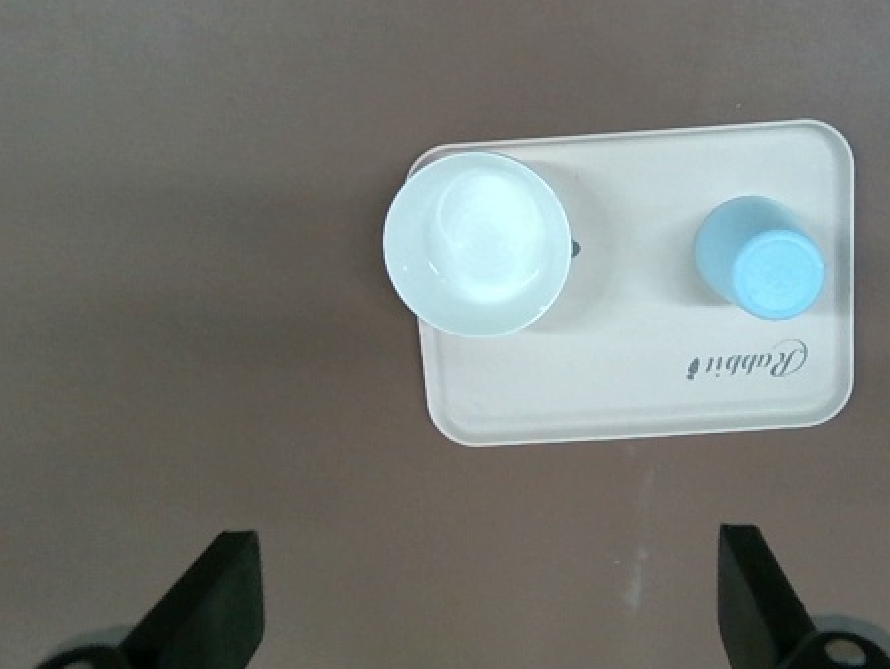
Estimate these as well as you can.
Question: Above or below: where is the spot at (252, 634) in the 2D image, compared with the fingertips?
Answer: below

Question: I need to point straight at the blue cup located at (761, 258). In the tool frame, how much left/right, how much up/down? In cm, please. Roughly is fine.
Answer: right 14 cm, up 3 cm

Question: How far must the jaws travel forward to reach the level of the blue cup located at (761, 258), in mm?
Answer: 292 mm

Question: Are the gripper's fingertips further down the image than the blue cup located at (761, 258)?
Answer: yes

